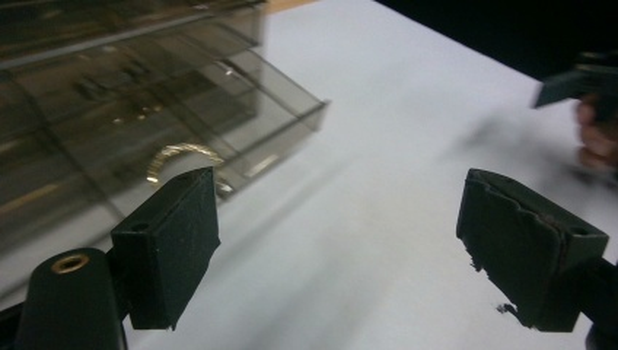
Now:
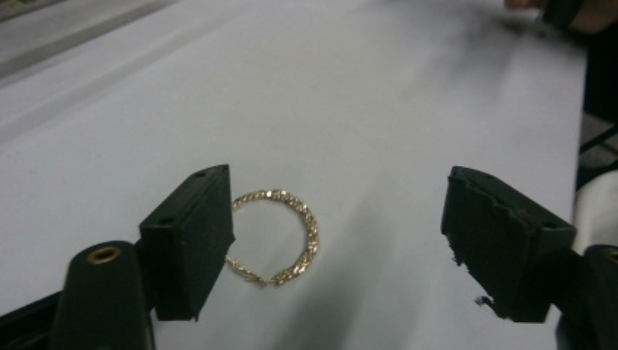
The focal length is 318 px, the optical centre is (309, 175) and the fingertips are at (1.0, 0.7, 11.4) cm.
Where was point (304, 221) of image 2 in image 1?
out of view
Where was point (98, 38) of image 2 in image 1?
[244, 191]
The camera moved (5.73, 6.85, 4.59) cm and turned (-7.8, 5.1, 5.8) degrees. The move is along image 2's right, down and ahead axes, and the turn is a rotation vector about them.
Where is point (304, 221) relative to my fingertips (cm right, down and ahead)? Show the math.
Same point in image 1: out of view, so can't triangulate
Estimated depth ≈ 14.7 cm
Right of the camera = (x − centre x) × depth / focal length = (304 − 309) × 14.7 / 318 = -0.2 cm
Down from the camera = (y − centre y) × depth / focal length = (221 − 175) × 14.7 / 318 = 2.1 cm
Offset = (right, down, depth) − fingertips = (-0.2, 2.1, 14.7) − (1.0, 0.7, 11.4) = (-1.2, 1.4, 3.3) cm
Between the fingers? no
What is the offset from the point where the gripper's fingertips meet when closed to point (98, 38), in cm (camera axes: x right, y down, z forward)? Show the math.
Same point in image 1: (244, 191)
Lens distortion: small
With the camera's turn undone = (244, 191) rotated by (7.8, -5.1, -5.8) degrees = (214, 156)
Disparity in y = 156 − 38 = 118 px
Pixels from centre = 156 − 175 = -19 px
Depth = (focal length × move down − pixels from centre × move ahead) / disparity = (318 × 6.85 − (-19) × 4.59) / 118 = (2178.3 − (-87.21)) / 118 = 2265.51 / 118 = 19.2 cm
Right of the camera ≈ -12.9 cm
Down from the camera ≈ -8.4 cm
Offset = (right, down, depth) − fingertips = (-12.9, -8.4, 19.2) − (1.0, 0.7, 11.4) = (-13.9, -9.1, 7.8) cm
Between the fingers? no
